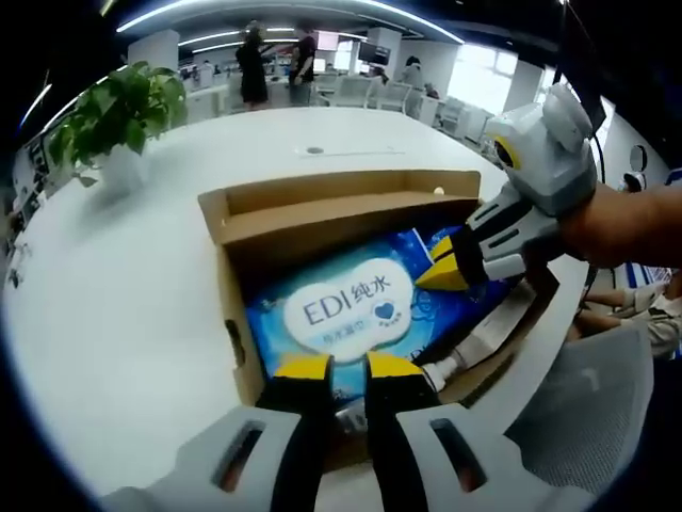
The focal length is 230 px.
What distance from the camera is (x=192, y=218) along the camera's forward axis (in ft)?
0.925

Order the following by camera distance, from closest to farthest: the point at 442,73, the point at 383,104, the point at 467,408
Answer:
the point at 467,408
the point at 383,104
the point at 442,73

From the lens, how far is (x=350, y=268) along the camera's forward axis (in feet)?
0.649

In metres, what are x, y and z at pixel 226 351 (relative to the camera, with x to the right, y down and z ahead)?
(-0.113, 0.089, 0.170)

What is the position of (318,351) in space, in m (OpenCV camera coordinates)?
(-0.023, 0.071, 0.153)

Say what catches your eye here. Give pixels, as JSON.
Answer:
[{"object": "white round table", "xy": [128, 278]}]

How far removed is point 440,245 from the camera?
0.193 meters

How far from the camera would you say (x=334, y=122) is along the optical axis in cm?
70.1

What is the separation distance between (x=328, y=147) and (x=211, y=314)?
18.16 inches

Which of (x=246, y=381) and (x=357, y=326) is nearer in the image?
(x=246, y=381)

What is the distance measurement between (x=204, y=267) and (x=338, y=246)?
0.552 feet

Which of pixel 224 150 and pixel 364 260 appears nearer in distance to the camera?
pixel 364 260

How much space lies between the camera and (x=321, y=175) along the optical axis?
312 millimetres

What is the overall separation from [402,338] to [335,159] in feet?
1.354

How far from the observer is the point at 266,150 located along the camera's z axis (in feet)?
1.533

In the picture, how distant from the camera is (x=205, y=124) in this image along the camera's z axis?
0.657 meters

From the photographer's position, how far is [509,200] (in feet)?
0.502

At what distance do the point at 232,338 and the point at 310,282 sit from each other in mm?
88
